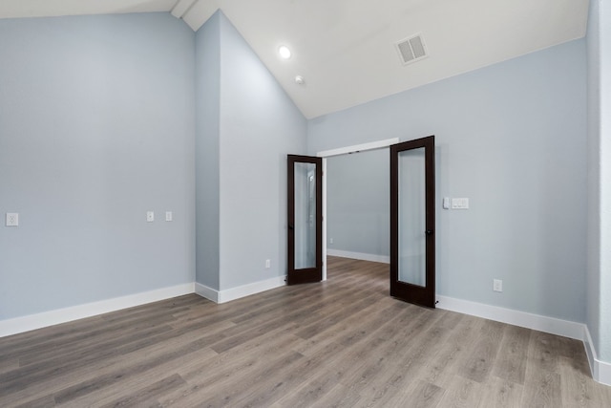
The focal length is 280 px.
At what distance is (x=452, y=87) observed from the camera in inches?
132

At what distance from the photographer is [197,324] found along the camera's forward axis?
116 inches

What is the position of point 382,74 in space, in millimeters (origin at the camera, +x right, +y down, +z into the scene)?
(1021, -1726, 3680)

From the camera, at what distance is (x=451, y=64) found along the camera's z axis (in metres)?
3.24

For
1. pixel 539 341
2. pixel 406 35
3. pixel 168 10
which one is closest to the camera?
pixel 539 341

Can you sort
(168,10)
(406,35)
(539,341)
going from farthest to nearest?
(168,10)
(406,35)
(539,341)

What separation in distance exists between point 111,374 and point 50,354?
2.46ft

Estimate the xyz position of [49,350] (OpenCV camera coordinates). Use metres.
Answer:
(-2.22, 1.27, 2.40)

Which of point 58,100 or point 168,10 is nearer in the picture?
point 58,100

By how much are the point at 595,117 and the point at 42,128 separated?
4963 mm

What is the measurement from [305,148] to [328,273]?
2.38m

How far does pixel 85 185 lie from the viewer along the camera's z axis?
3.10 metres

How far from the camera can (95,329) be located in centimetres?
281

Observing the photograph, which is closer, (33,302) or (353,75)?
(33,302)

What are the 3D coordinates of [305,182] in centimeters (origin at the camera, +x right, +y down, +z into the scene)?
(1, -36, 480)

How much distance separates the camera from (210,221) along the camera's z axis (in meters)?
3.77

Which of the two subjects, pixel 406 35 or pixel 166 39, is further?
pixel 166 39

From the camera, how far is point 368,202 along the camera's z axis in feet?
22.0

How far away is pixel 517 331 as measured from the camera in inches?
109

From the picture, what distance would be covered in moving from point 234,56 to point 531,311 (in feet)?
15.2

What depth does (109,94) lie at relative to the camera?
329cm

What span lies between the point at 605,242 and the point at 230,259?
3.62 m

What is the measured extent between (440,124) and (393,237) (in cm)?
157
